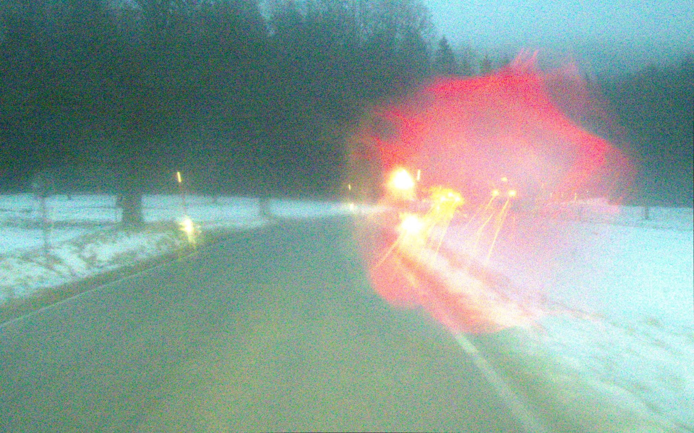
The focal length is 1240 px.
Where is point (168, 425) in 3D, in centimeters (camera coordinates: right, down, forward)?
(-114, 138, 804)

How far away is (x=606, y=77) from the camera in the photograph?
20.6 ft

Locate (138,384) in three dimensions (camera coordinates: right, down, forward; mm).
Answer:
(-1622, 1353, 9751)

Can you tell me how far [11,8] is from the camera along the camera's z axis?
1683 inches

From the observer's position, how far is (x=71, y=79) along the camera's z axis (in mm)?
42810

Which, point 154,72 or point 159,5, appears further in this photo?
point 159,5

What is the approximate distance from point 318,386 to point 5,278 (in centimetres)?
1411

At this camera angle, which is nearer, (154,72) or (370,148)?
(154,72)

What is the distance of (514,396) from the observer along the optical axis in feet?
30.8

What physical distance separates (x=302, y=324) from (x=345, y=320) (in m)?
0.75

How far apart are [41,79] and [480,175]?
71.8 ft

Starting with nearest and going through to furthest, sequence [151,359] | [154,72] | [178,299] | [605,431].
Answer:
[605,431], [151,359], [178,299], [154,72]

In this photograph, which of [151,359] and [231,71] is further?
[231,71]

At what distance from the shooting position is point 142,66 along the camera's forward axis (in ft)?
148

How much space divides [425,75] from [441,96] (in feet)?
3.92

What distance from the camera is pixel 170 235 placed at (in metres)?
37.8

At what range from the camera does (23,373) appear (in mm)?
10225

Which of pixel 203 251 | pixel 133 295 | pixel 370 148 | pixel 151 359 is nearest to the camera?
pixel 151 359

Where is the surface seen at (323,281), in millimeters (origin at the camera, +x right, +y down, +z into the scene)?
(-335, 1104, 19855)

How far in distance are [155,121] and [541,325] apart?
30436 millimetres

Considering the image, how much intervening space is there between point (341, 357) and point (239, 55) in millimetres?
33013

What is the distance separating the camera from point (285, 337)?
12.8m

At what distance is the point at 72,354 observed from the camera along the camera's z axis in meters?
11.5
